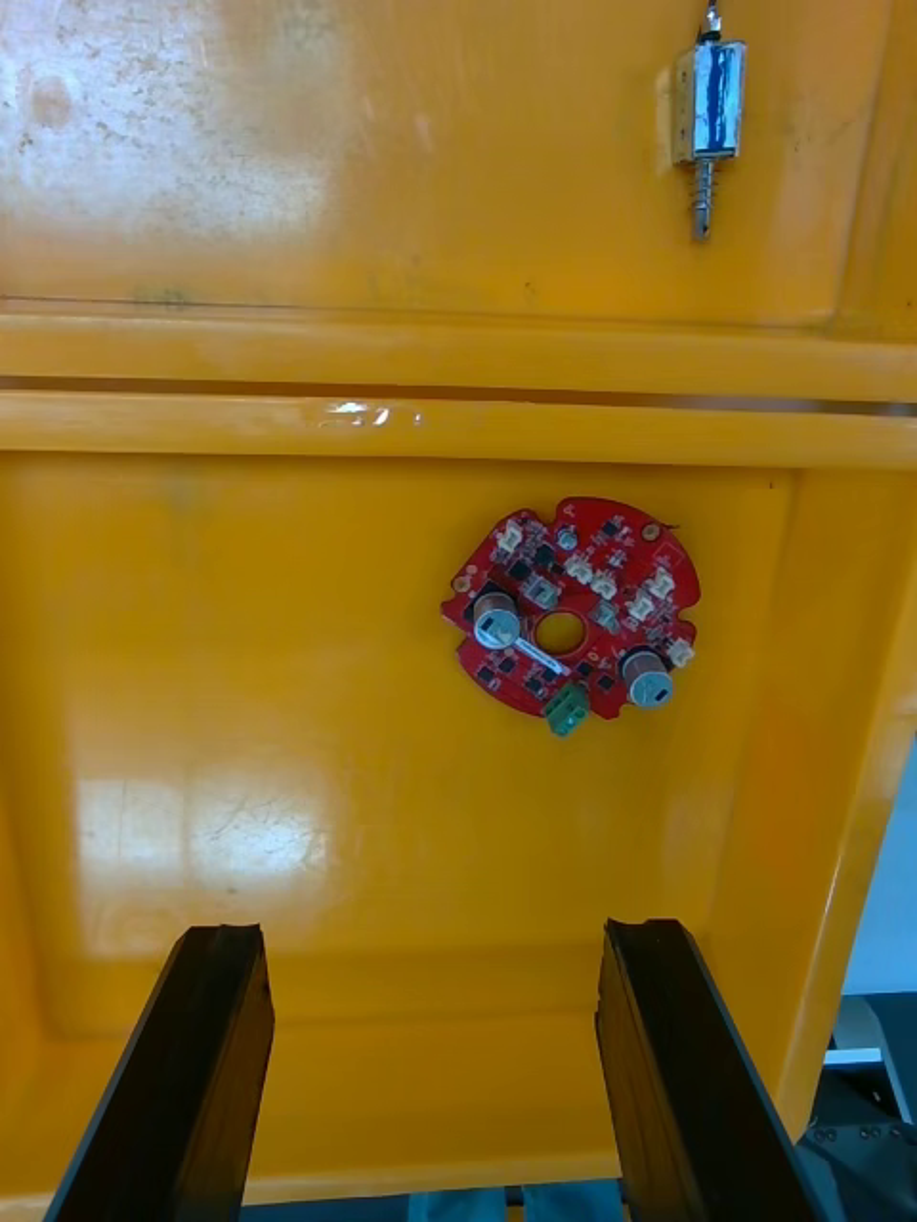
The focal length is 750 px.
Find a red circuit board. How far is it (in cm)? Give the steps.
Position in the image: (639, 554)
Endpoints: (477, 682), (670, 529)
Size in the image = sqrt((670 - 477)**2 + (682 - 529)**2) = 246 px
True size ~ 9.1 cm
Depth = focal length * true size / size in the image = 750 * 9.1 / 246 = 27.7 cm
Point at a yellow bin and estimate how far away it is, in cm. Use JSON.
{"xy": [262, 350], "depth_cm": 19.2}
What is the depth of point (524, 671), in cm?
28.9
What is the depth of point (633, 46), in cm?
22.7
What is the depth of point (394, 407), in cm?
19.4
